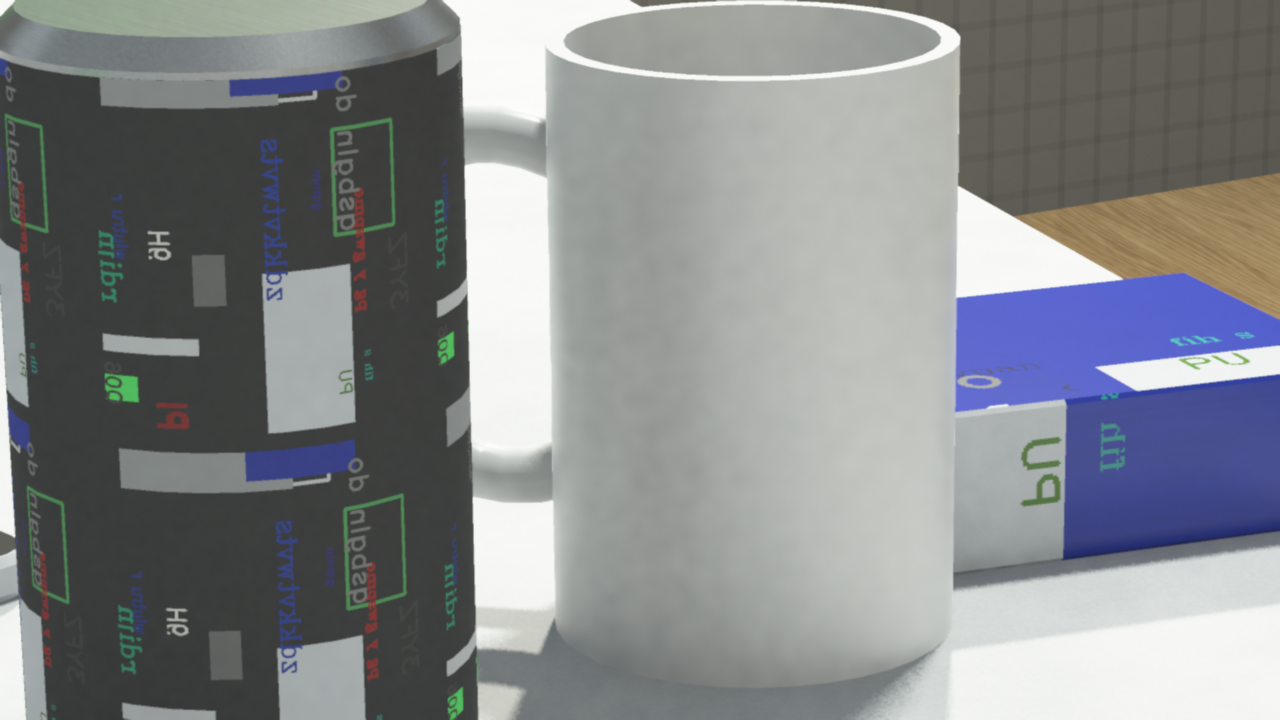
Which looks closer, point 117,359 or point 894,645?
point 117,359

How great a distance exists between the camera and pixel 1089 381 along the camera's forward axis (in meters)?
0.66

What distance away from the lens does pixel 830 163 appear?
0.57m

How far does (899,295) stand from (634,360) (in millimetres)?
43

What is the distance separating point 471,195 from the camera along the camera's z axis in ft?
3.04

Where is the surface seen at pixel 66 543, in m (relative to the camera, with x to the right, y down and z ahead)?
(-0.079, 0.025, 0.512)

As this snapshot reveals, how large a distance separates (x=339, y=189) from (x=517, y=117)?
0.12m

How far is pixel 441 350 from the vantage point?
51.6 centimetres

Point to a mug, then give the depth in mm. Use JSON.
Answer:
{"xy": [744, 337], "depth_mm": 580}

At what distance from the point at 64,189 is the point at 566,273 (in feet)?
0.40

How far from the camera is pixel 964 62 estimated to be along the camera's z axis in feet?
14.76

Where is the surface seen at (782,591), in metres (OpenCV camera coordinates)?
(0.023, 0.037, 0.592)

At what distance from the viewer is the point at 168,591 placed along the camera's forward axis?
506 mm

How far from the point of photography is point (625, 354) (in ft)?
1.93

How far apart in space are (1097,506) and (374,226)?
197 millimetres

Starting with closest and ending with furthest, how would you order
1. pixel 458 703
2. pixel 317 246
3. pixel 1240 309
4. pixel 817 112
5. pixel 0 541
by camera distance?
pixel 317 246 → pixel 458 703 → pixel 817 112 → pixel 0 541 → pixel 1240 309

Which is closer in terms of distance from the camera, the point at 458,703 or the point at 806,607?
the point at 458,703

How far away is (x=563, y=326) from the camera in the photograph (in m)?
0.60
